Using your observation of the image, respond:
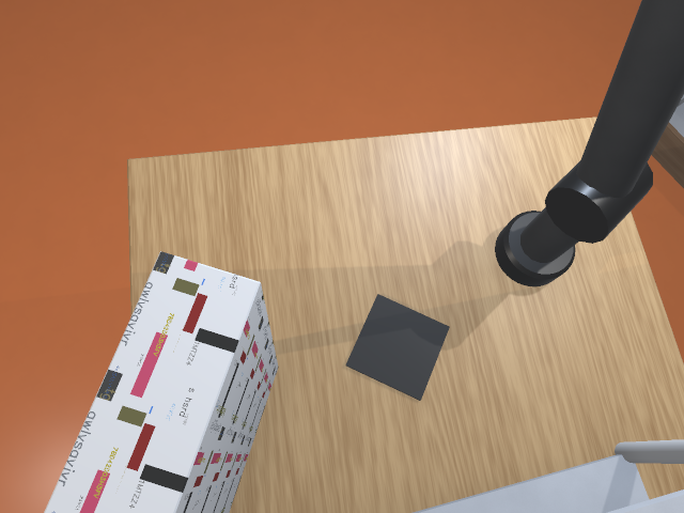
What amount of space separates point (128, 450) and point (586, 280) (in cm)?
50.8

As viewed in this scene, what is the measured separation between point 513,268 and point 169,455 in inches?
16.50

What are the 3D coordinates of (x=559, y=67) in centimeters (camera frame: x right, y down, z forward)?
(62.0, -53.8, 159.5)

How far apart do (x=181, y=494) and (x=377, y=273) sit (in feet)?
1.215

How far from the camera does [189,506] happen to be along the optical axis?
0.276 m

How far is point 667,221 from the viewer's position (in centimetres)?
145.3

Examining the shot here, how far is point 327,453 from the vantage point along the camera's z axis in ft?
1.723

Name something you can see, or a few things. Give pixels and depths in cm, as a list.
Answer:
- tile (398, 346): 55.9 cm

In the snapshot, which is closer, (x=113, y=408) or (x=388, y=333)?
(x=113, y=408)

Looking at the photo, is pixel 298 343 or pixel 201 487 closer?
pixel 201 487

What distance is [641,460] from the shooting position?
0.507 m

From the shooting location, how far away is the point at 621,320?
59.2 centimetres

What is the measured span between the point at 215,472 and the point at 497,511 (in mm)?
298

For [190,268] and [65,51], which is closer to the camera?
[190,268]

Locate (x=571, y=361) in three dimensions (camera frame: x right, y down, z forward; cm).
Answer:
(23.5, 10.8, 57.3)

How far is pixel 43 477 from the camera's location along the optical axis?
114.3 cm

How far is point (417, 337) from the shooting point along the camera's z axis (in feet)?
1.851

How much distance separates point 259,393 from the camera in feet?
1.452
